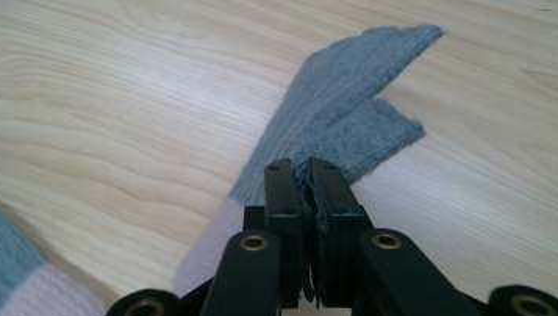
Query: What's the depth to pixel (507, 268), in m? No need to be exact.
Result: 0.19
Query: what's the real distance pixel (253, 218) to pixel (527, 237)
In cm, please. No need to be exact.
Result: 18
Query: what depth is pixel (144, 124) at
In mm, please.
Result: 226
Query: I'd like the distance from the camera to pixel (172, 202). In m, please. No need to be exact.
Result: 0.21
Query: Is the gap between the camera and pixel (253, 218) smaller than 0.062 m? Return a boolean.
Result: false
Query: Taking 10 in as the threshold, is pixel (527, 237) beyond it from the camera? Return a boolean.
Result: false
